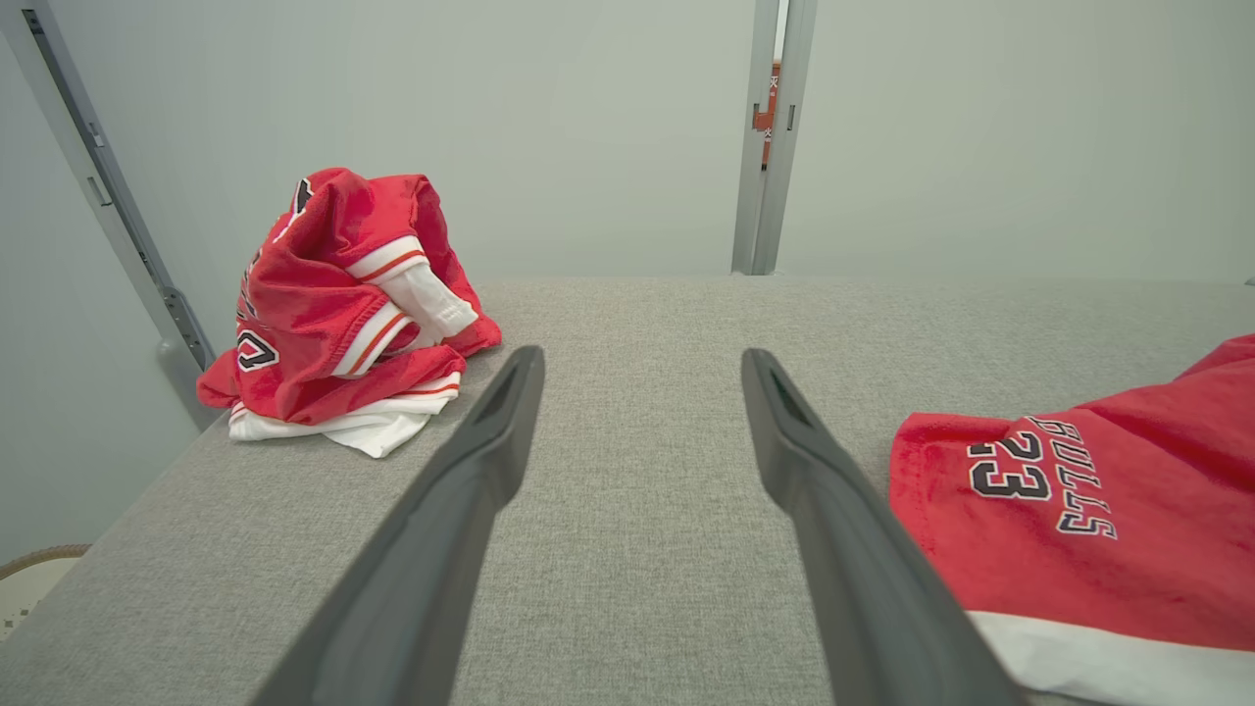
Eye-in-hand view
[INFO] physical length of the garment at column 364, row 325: 18.7 centimeters
